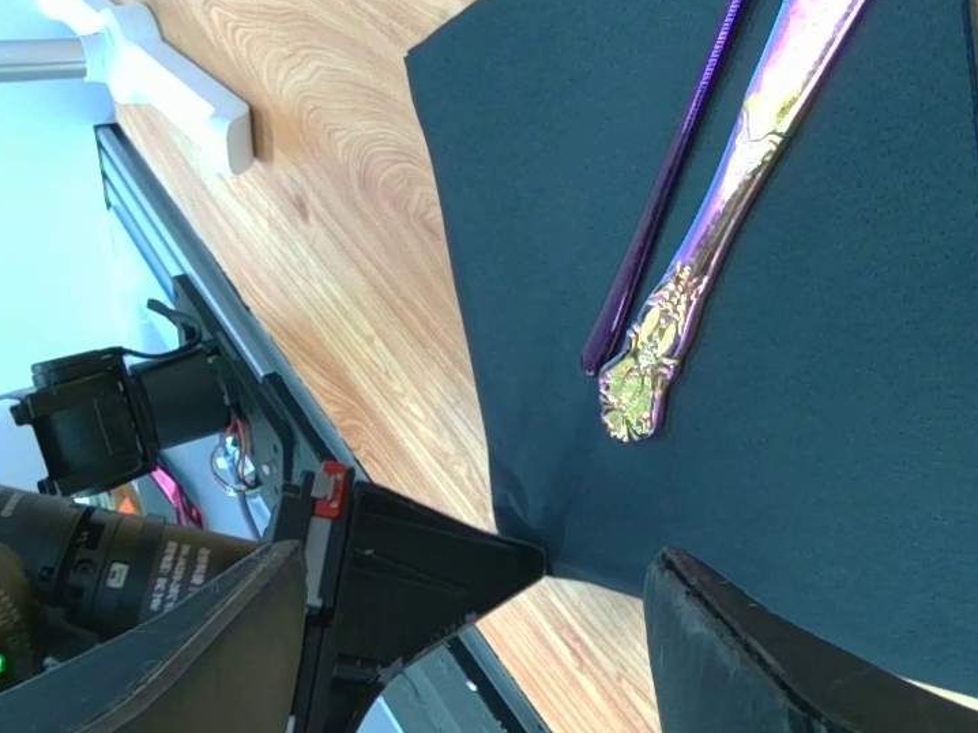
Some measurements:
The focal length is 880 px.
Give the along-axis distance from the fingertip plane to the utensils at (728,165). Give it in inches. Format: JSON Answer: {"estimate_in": 4.2}
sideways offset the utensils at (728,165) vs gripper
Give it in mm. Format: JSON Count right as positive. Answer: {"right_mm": 62}
